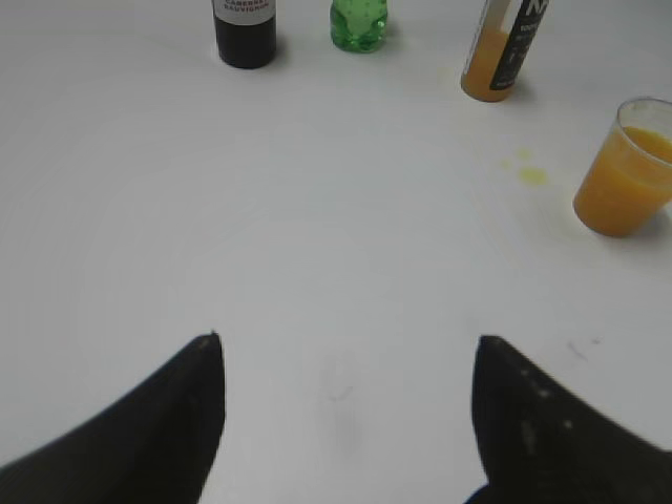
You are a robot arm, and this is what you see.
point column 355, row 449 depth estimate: 0.30 meters.
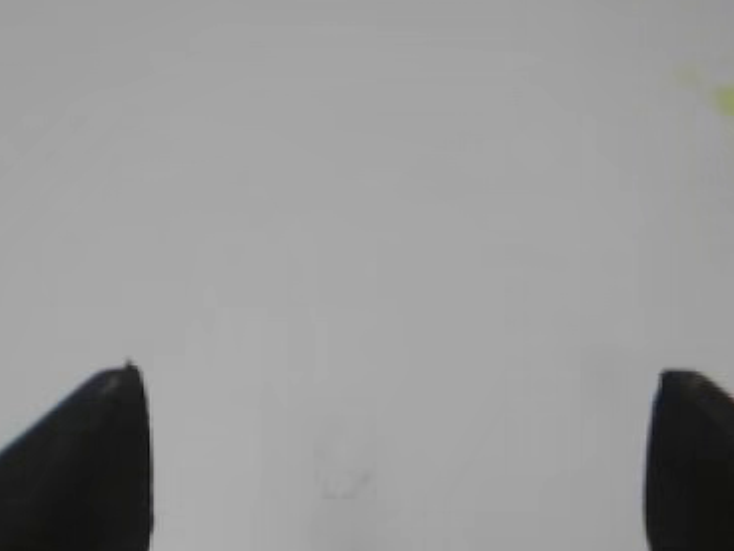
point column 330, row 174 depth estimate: 0.39 meters.
